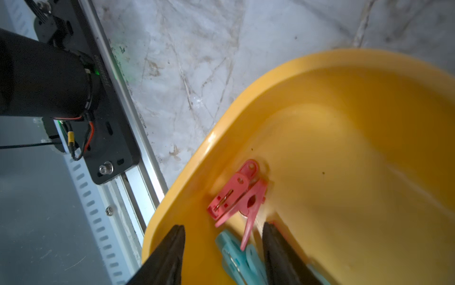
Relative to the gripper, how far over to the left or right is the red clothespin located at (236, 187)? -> right 0.3 inches
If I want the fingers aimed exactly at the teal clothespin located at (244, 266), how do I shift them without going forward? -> right 0.6 inches, then down 1.9 inches
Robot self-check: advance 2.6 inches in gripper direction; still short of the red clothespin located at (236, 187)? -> no
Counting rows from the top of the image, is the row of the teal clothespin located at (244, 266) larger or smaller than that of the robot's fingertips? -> larger
